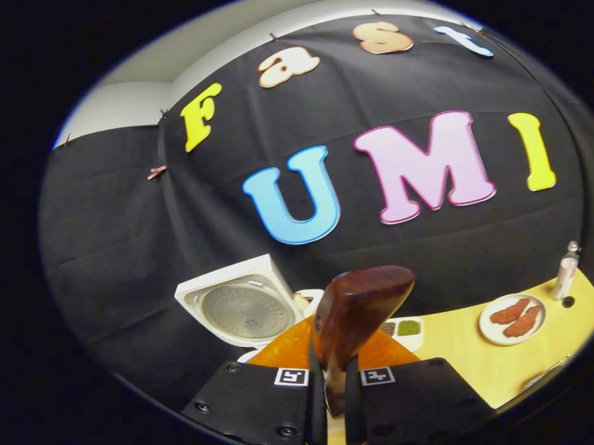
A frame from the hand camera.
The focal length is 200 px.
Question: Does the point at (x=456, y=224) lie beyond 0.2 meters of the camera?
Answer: yes

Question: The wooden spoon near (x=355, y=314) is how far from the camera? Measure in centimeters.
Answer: ~6.0 centimeters

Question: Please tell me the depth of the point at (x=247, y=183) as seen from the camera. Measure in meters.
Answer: ~0.666 meters

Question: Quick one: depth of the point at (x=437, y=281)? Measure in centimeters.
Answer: ~47.2 centimeters

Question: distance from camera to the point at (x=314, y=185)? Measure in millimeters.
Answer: ~566 millimeters

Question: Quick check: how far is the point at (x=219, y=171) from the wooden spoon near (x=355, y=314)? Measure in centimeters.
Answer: ~76.0 centimeters

